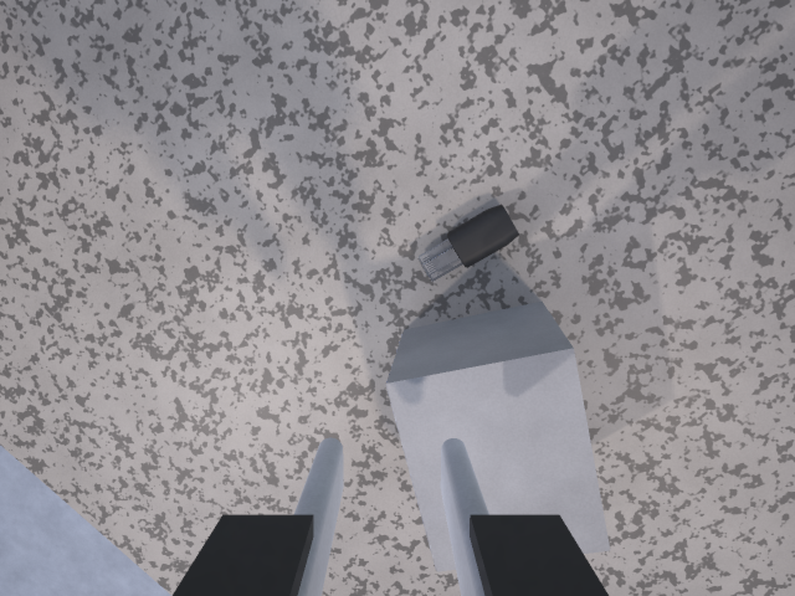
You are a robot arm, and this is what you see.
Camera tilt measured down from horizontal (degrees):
75
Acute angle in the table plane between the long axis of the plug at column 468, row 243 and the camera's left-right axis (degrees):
32
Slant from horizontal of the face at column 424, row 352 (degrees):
90
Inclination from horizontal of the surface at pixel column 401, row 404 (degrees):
0
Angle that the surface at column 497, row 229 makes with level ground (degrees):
4
